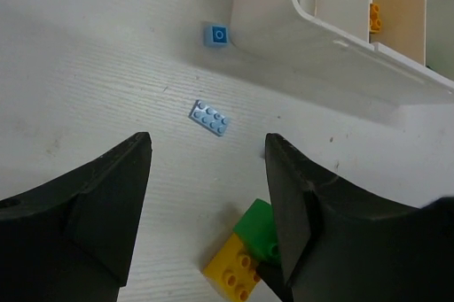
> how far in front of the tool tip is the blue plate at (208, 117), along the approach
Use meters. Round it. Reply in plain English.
The approach depth from the fingertips to the blue plate is about 0.08 m.
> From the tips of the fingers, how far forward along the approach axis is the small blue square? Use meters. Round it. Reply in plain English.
Only counting the approach direction, the small blue square is forward of the fingertip plane by 0.13 m.
